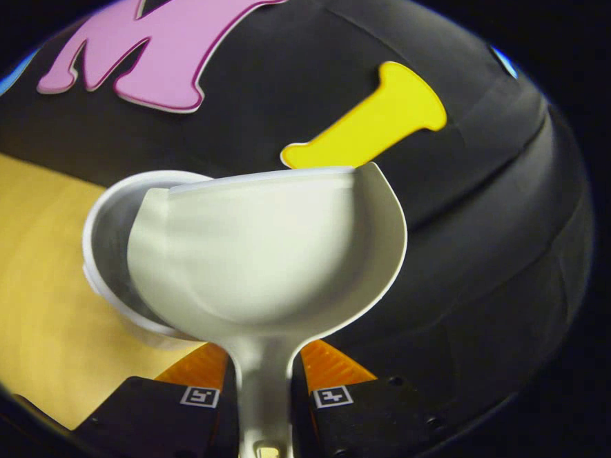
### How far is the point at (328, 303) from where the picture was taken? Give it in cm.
It's roughly 14.7 cm from the lens.

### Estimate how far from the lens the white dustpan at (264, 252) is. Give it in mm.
Roughly 164 mm.

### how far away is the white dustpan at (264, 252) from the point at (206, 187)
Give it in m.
That's roughly 0.084 m.

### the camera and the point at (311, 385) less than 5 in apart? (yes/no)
yes

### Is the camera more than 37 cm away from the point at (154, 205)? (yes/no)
no

